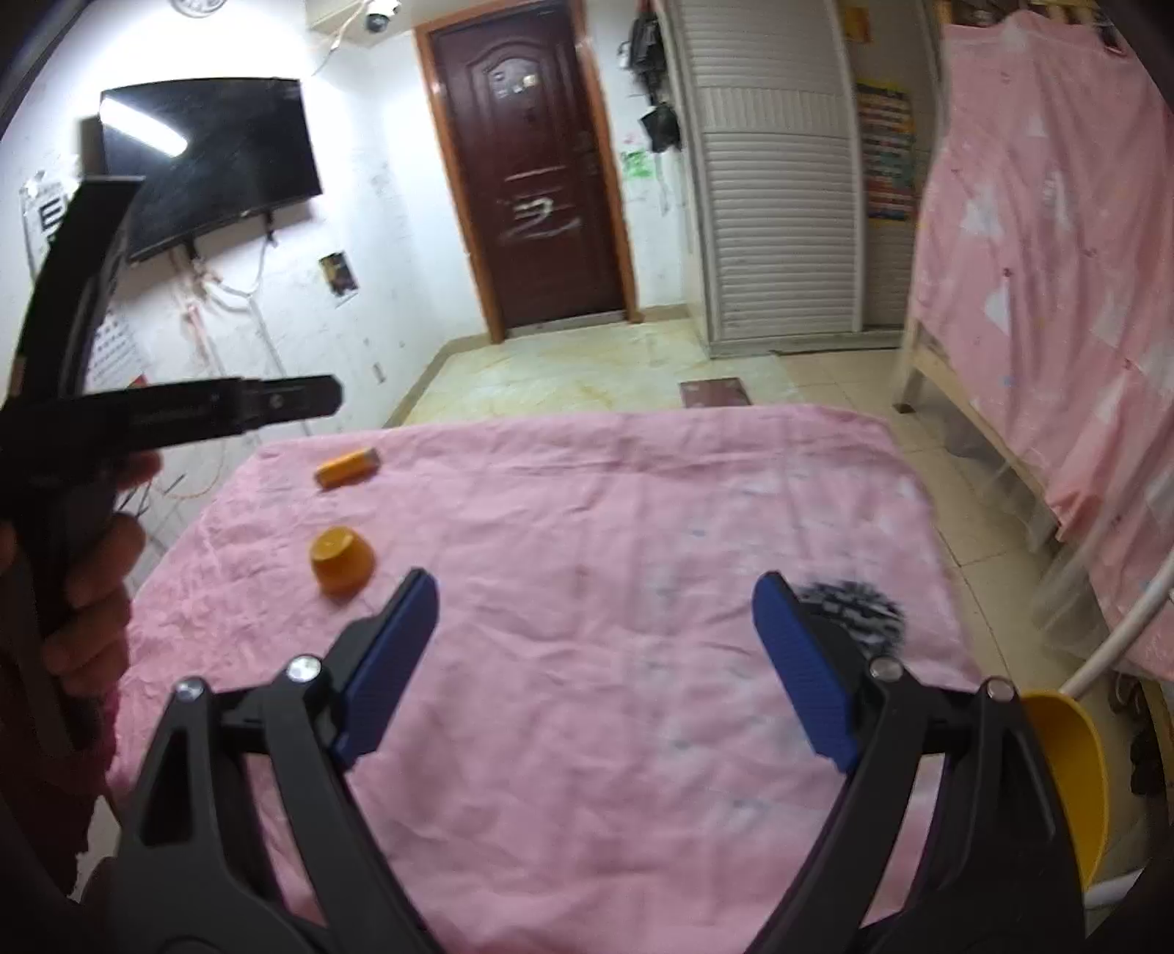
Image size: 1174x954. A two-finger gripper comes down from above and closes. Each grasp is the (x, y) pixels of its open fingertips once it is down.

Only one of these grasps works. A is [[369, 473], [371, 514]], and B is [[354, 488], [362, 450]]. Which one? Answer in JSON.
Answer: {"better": "B", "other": "misses"}

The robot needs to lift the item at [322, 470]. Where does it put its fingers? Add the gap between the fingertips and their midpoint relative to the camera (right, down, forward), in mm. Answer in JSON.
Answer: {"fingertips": [[307, 485], [393, 457]], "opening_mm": 83, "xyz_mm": [-193, 7, 318]}

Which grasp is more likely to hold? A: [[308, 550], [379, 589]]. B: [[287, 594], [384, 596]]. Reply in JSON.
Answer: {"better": "A", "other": "misses"}

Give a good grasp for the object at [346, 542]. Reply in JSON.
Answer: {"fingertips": [[328, 611], [357, 523]]}

